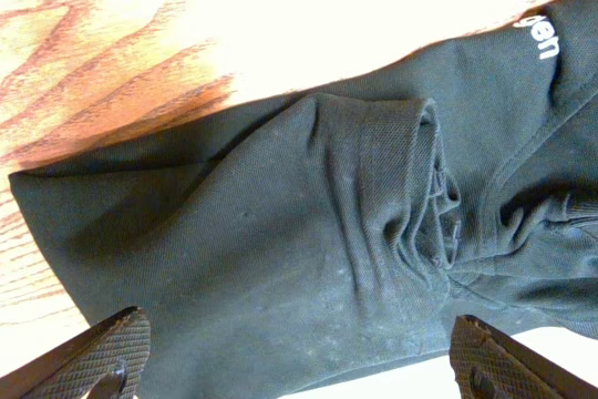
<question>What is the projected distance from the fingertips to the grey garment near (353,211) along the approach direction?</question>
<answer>0.072 meters</answer>
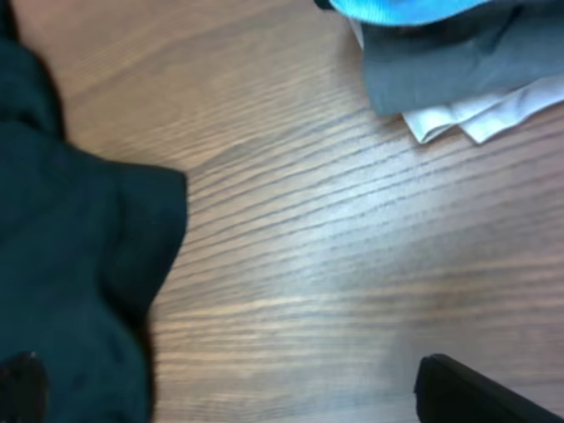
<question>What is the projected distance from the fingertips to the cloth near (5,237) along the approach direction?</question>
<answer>0.293 meters</answer>
